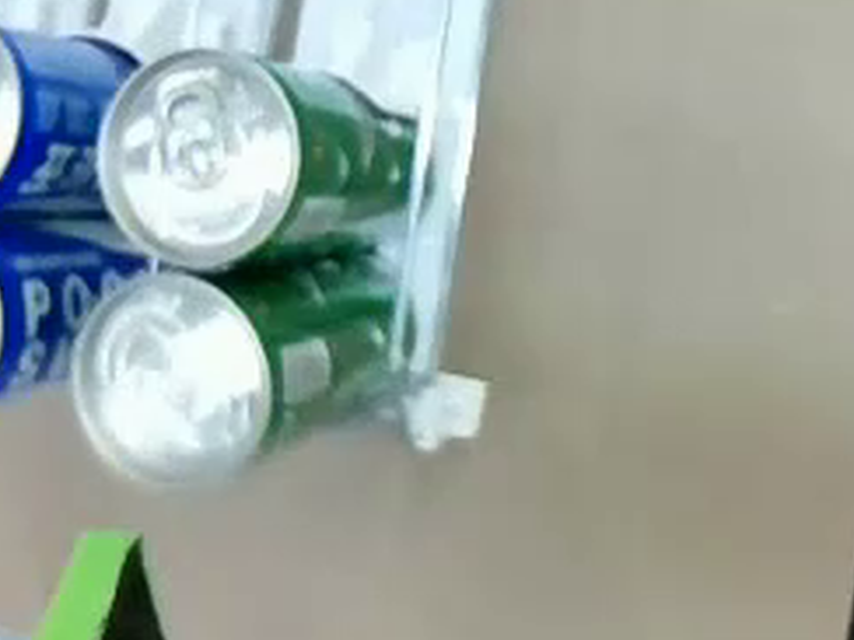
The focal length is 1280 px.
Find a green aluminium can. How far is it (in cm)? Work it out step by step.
Position in the image: (236, 155)
Endpoints: (257, 61), (257, 257)
Apparent size = 257 − 61 = 196 px
Real size ≈ 4.5 cm
Distance from the camera = focal length × real size / apparent size = 1280 × 4.5 / 196 = 29.4 cm
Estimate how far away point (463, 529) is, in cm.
41.8
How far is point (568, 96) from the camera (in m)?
0.418
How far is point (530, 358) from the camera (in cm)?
41.7
